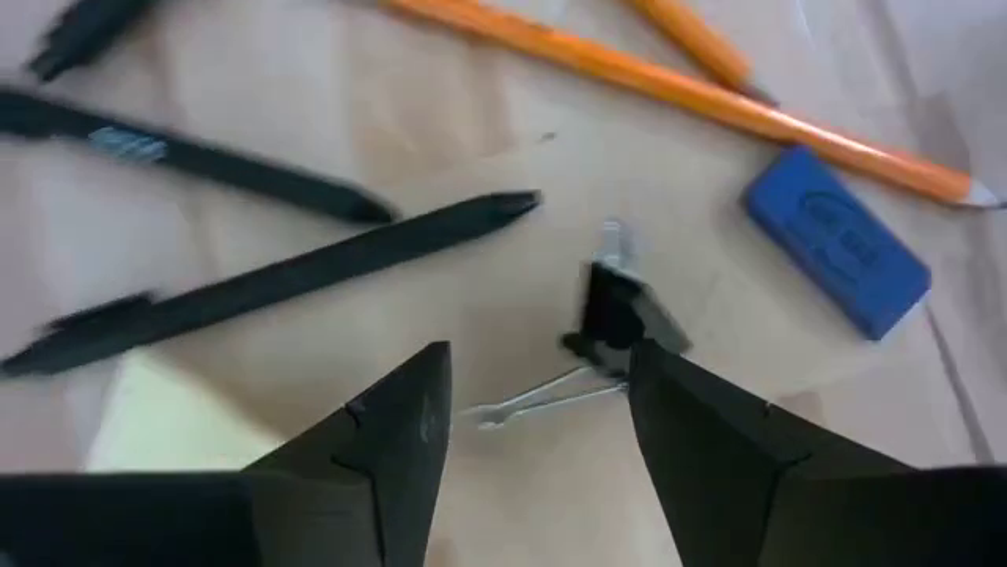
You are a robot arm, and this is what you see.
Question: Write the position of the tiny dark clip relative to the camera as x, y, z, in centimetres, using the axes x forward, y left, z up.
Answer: (12.9, -2.9, -1.0)

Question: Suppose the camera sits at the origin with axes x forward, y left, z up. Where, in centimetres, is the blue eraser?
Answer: (12.9, -8.5, 1.1)

